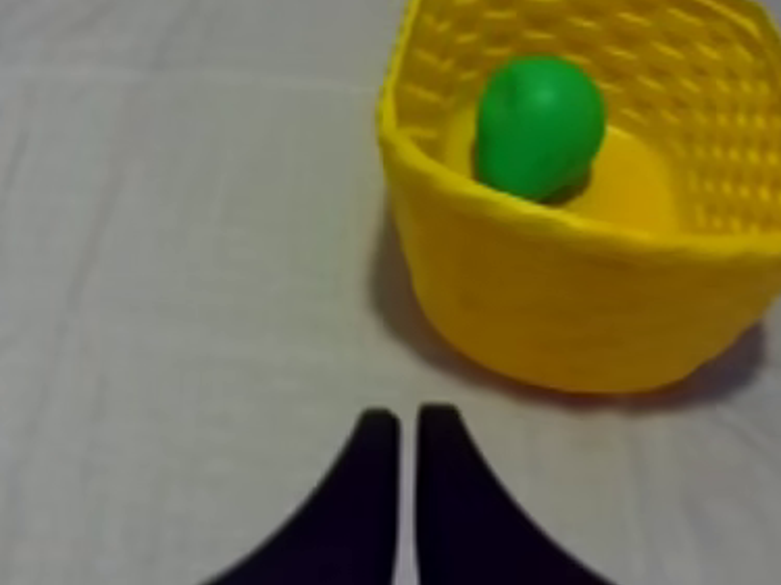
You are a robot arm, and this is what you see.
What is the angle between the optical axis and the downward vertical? 40°
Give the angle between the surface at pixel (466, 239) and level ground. 80°
